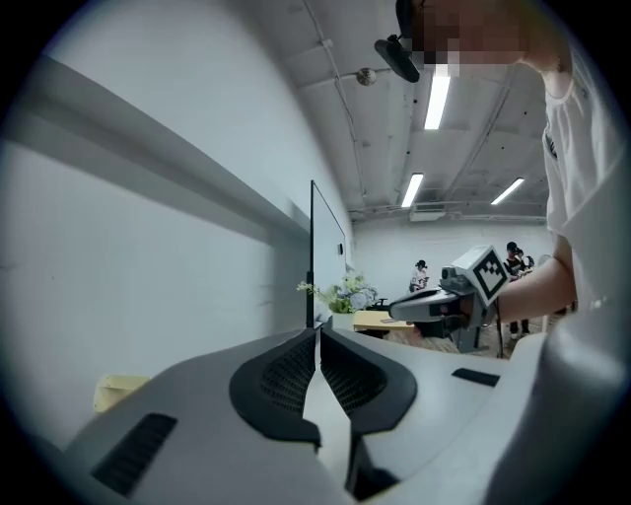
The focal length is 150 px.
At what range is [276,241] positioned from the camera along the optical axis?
39.43 inches

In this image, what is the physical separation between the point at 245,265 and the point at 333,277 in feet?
2.28

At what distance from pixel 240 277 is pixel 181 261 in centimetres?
29.7

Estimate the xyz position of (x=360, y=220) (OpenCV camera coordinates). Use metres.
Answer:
(1.486, -1.075, 4.703)

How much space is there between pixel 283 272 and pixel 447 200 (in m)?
4.79

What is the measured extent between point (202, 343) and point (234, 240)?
47.7 centimetres

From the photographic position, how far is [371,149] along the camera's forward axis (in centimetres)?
225.0

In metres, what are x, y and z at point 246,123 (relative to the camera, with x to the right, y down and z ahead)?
(-0.319, -0.608, 0.531)

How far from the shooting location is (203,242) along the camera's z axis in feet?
1.69

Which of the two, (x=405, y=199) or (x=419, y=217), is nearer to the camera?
(x=405, y=199)

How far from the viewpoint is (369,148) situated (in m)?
2.23

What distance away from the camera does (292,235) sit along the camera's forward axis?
120.2cm

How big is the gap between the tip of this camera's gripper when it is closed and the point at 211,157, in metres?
0.58

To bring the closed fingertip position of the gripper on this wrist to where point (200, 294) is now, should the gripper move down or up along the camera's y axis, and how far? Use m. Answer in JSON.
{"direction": "down", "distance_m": 0.107}

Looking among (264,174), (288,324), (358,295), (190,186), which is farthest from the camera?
(288,324)

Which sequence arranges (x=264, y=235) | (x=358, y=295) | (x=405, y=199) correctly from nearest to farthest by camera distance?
(x=358, y=295) < (x=264, y=235) < (x=405, y=199)

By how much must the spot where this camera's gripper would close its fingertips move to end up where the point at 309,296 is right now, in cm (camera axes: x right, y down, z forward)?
(-3.8, 16.5, 62.2)

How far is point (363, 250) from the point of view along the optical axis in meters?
4.49

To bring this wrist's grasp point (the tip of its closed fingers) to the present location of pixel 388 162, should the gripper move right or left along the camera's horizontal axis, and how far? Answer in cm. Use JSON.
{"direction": "right", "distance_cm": 145.1}

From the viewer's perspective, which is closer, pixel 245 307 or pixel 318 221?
pixel 245 307

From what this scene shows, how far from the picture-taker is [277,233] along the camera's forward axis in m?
1.01

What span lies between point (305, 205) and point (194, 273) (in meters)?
0.89

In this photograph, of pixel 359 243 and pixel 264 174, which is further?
pixel 359 243

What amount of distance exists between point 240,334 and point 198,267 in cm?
39.1

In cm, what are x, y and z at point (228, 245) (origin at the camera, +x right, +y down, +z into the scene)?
(-40.1, -3.7, 63.1)

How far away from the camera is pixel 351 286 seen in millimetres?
416

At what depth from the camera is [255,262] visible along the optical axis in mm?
801
